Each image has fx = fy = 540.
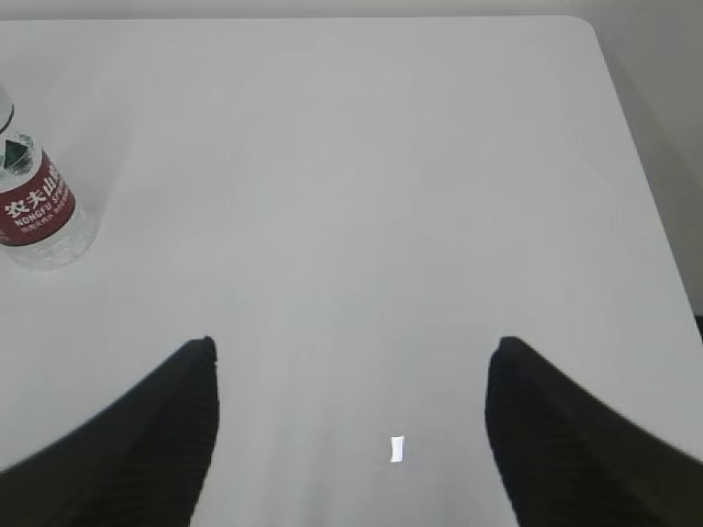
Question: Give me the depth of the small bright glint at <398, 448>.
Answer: 330mm

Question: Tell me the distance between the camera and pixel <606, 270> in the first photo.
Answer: 400mm

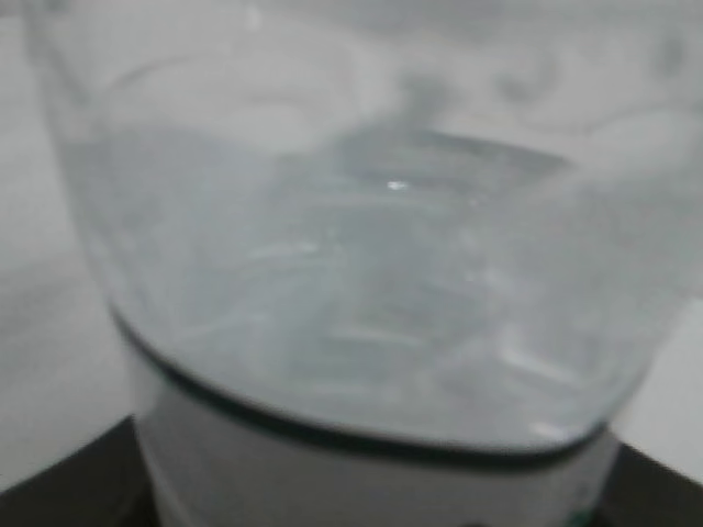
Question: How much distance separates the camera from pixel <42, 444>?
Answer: 245mm

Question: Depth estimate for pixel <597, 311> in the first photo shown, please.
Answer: 381mm

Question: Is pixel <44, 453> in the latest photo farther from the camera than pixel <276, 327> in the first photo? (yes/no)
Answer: No

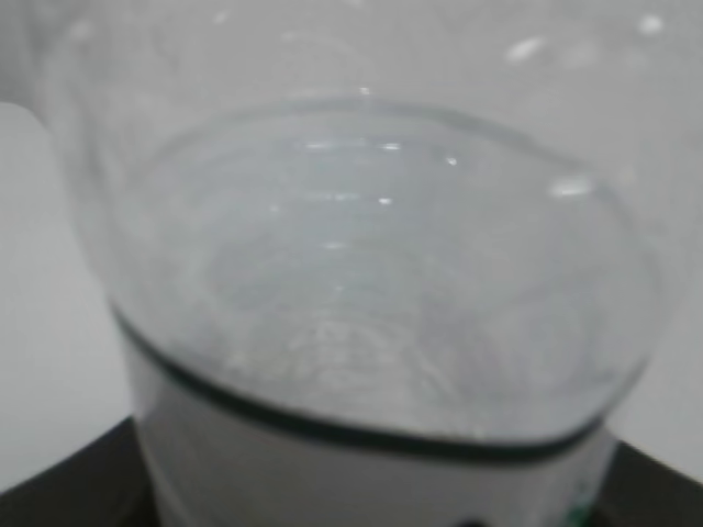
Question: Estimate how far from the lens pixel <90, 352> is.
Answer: 477mm

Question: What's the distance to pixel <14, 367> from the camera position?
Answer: 436mm

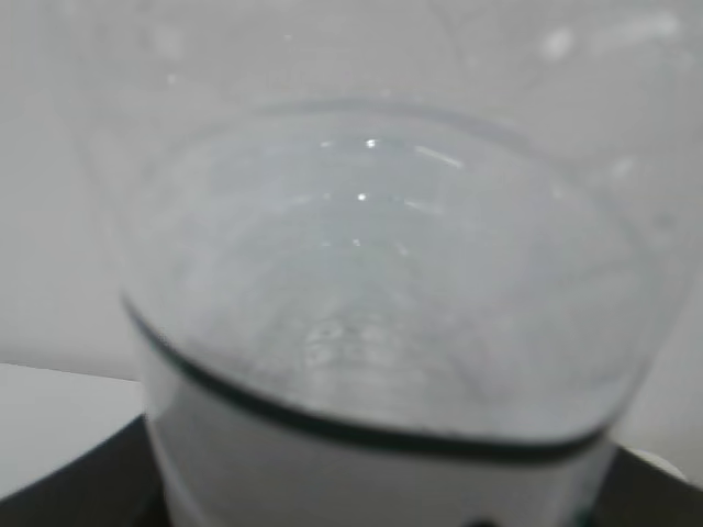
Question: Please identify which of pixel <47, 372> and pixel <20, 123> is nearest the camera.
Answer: Pixel <20, 123>

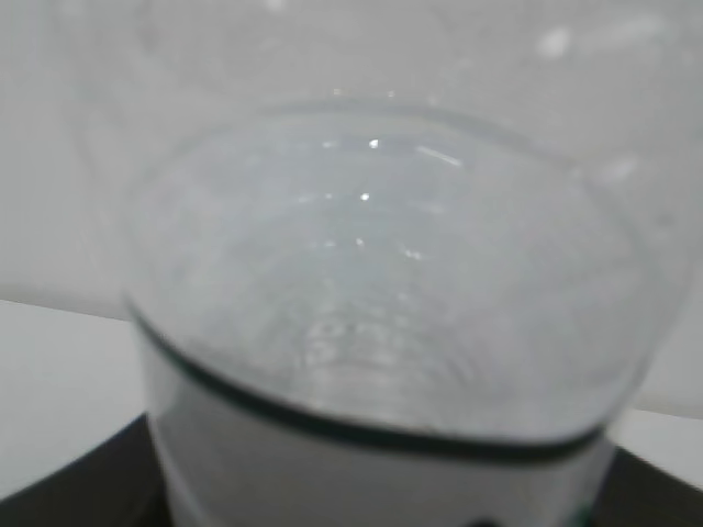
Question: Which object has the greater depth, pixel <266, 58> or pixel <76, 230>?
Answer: Pixel <76, 230>

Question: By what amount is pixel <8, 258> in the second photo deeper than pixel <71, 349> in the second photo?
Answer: 55mm

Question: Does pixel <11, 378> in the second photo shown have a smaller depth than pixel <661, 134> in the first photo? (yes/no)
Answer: Yes

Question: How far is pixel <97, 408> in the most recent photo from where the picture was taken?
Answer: 361mm

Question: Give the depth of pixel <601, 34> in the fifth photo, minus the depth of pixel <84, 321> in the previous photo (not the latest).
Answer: -134mm

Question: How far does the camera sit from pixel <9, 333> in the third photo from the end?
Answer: 463mm

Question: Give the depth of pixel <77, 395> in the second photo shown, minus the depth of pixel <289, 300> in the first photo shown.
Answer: -128mm

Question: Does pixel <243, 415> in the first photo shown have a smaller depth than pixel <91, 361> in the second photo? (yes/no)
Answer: No

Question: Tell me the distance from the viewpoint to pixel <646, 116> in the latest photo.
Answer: 325mm

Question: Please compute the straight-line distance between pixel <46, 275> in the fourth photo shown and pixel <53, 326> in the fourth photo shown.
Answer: 49mm

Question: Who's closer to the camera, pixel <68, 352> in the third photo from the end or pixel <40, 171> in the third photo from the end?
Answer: Pixel <68, 352> in the third photo from the end

